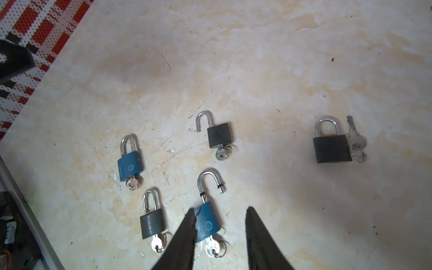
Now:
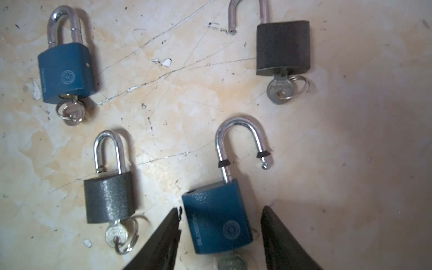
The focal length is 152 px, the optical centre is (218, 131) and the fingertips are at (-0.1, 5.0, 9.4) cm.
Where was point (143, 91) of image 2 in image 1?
[163, 166]
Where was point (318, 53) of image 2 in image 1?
[237, 132]
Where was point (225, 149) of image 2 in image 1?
[202, 186]
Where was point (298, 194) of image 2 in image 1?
[240, 203]
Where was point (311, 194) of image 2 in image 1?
[246, 202]
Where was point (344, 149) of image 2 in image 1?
[256, 175]
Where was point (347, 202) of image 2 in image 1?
[264, 202]
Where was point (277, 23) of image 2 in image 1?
[214, 127]
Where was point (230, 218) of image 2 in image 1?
[207, 220]
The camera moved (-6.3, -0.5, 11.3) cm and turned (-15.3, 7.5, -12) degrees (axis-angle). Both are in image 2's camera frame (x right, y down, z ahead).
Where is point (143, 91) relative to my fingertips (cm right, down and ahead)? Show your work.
Same point in image 1: (163, 166)
Lens distortion: small, but non-square pixels can throw off triangulation
Depth ~ 11.6 cm
Right of the camera ~ -5.8 cm
Down from the camera ~ -2.9 cm
From the fingertips = (right, down, depth) - fingertips = (-5.8, -2.9, 11.6) - (-0.1, 5.0, 9.4) = (-5.7, -7.9, 2.2) cm
Between the fingers? no
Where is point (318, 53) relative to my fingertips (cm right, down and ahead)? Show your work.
Same point in image 1: (237, 132)
Lens distortion: small
Corrected for the turn = (237, 132) rotated by (15.3, -7.5, 12) degrees = (221, 93)
Shift in x = 221 - 318 = -97 px
Pixels from centre = 221 - 218 = 3 px
Depth = (focal length * move right - pixels from centre * move ahead) / shift = (152 * (-6.3) - 3 * 11.3) / (-97) = (-957.6 - 33.9) / (-97) = -991.5 / (-97) = 10.2 cm
Right of the camera ~ 6.7 cm
Down from the camera ~ -5.0 cm
From the fingertips = (right, down, depth) - fingertips = (6.7, -5.0, 10.2) - (-0.1, 5.0, 9.4) = (6.8, -10.0, 0.8) cm
Between the fingers? no
